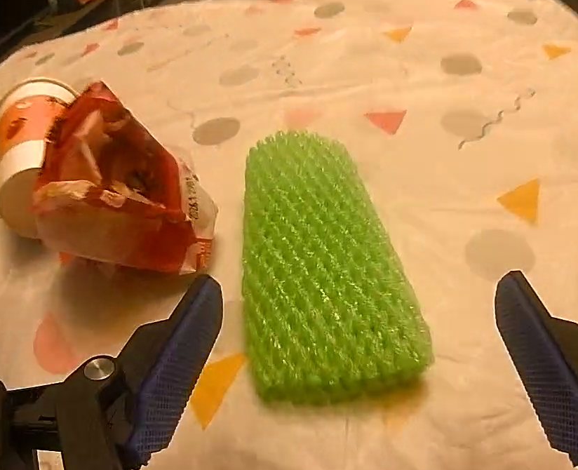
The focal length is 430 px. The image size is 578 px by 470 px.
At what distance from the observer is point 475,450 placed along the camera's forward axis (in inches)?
4.90

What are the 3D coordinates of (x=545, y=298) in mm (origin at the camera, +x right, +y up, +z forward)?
(104, -30, 156)

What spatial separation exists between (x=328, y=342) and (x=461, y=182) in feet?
0.392

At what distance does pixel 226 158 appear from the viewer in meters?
0.254

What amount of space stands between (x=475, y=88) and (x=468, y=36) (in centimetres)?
9.2

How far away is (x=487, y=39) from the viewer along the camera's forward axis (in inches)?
12.41

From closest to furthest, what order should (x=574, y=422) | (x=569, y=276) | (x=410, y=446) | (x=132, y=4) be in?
1. (x=574, y=422)
2. (x=410, y=446)
3. (x=569, y=276)
4. (x=132, y=4)

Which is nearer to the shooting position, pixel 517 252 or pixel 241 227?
pixel 517 252

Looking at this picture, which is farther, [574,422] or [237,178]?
[237,178]

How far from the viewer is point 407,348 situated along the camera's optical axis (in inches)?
5.38

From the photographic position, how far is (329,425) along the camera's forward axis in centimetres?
14.2

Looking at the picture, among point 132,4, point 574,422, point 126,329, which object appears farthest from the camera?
point 132,4

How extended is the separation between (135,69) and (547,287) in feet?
1.254

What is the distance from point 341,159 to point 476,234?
0.235 ft

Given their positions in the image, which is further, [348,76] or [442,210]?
[348,76]

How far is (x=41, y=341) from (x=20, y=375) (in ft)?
0.069

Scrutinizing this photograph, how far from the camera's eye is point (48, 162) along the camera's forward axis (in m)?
0.163

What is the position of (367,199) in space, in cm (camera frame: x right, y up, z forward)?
(3.4, 1.5, 18.3)

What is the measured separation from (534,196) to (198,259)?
0.167 meters

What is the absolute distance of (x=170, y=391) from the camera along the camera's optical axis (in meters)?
0.088

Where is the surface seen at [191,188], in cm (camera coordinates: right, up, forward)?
(-4.4, 2.0, 19.0)

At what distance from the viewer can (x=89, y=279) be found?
0.206 metres

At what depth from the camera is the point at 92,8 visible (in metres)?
1.653
